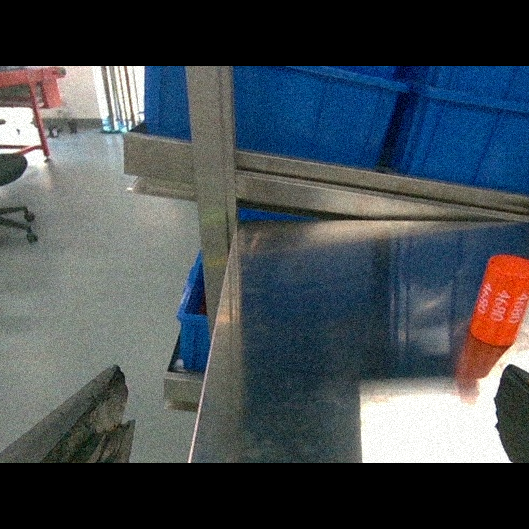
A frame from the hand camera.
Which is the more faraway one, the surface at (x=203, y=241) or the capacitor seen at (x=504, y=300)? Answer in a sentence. Of the two, the surface at (x=203, y=241) and the capacitor seen at (x=504, y=300), the farther is the surface at (x=203, y=241).
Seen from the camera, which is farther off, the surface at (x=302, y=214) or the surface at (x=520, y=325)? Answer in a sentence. In this photo, of the surface at (x=302, y=214) and the surface at (x=520, y=325), the more distant one is the surface at (x=302, y=214).
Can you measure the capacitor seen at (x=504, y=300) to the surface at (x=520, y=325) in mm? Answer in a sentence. As the crow flies, the capacitor seen at (x=504, y=300) to the surface at (x=520, y=325) is 85 millimetres.
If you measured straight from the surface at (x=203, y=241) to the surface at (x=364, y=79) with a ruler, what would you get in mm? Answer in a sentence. The direct distance between the surface at (x=203, y=241) and the surface at (x=364, y=79) works out to 399 millimetres.
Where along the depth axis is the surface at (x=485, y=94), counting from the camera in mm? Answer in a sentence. The depth of the surface at (x=485, y=94) is 736 millimetres.
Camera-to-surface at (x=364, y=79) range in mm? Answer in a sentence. The image puts the surface at (x=364, y=79) at a depth of 770 millimetres.
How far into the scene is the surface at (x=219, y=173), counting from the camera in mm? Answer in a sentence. Along the camera's viewing axis, the surface at (x=219, y=173) is 714 millimetres out.
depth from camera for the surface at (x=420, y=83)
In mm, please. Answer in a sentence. The surface at (x=420, y=83) is at a depth of 758 millimetres.
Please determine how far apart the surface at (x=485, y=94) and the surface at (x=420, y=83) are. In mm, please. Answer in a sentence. The distance separating the surface at (x=485, y=94) and the surface at (x=420, y=83) is roughly 110 millimetres.
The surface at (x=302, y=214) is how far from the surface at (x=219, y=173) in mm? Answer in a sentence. Taking depth into account, the surface at (x=219, y=173) and the surface at (x=302, y=214) are 163 millimetres apart.
